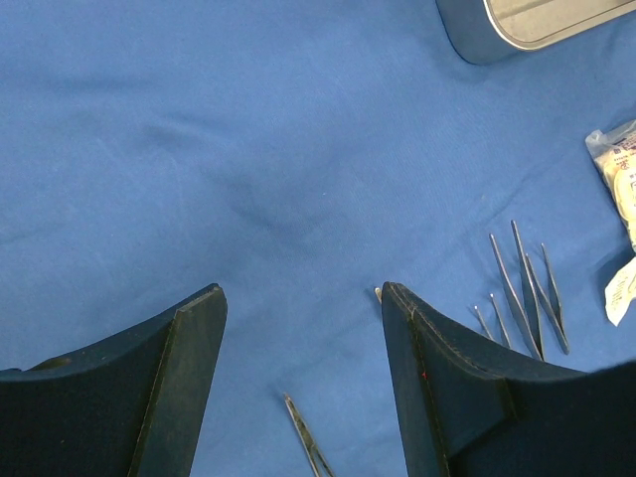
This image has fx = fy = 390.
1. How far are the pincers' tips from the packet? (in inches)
Roughly 11.2 in.
